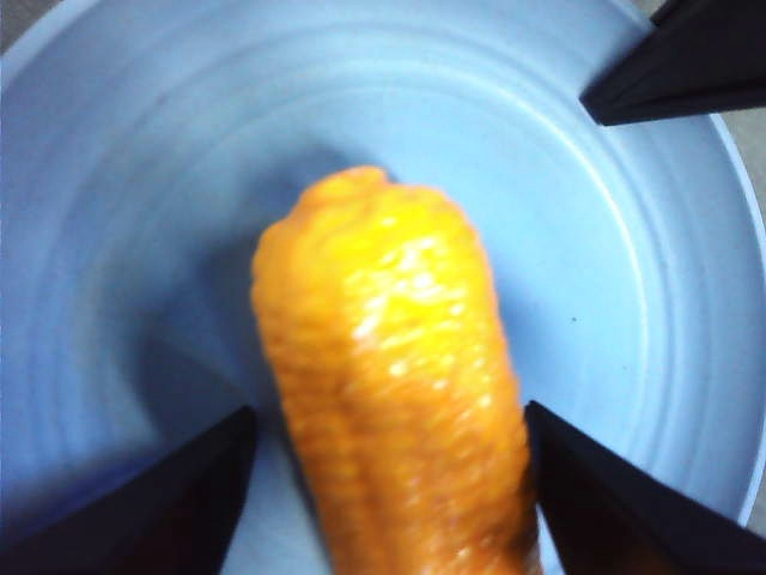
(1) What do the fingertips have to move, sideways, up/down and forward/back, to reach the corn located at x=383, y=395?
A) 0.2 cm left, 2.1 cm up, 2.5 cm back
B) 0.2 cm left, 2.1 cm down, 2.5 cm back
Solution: A) 0.2 cm left, 2.1 cm up, 2.5 cm back
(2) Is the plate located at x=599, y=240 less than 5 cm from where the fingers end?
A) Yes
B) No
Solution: B) No
